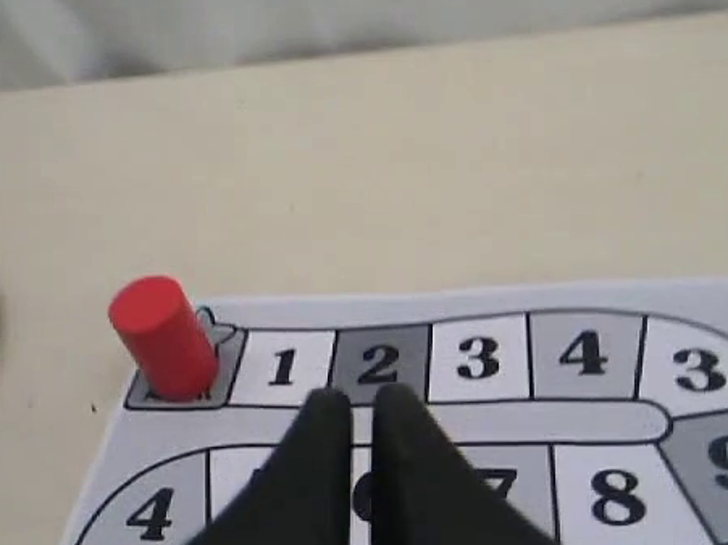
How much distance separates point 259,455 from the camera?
344mm

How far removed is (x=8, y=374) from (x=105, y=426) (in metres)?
0.073

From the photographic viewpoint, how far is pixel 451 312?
383mm

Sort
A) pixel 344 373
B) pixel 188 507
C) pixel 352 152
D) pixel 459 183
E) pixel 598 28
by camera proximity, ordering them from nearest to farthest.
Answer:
pixel 188 507
pixel 344 373
pixel 459 183
pixel 352 152
pixel 598 28

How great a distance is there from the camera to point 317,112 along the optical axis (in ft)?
1.742

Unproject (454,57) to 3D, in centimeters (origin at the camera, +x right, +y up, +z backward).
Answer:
(6.2, 14.9, -55.1)

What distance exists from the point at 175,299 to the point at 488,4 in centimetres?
32.8

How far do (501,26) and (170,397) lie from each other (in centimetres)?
35.2

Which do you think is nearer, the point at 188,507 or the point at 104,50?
the point at 188,507

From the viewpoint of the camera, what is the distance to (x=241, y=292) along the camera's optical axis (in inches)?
16.46

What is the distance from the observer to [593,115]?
18.72 inches

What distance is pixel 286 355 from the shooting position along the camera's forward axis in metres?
0.382

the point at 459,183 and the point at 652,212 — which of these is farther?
the point at 459,183

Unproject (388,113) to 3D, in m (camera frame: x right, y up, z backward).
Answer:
(0.016, 0.103, -0.515)

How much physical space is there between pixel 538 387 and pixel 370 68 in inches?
11.74

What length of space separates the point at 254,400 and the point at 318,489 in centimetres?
28.7

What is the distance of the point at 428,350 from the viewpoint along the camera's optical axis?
1.213ft

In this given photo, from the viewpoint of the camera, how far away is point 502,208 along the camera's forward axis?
0.430m

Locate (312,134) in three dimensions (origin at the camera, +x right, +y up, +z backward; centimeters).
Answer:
(-3.4, 9.0, -51.3)

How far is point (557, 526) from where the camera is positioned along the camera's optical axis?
299mm

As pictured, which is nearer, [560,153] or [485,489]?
[485,489]

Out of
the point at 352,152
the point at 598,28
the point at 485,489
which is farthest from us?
the point at 598,28

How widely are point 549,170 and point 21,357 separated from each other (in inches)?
11.87
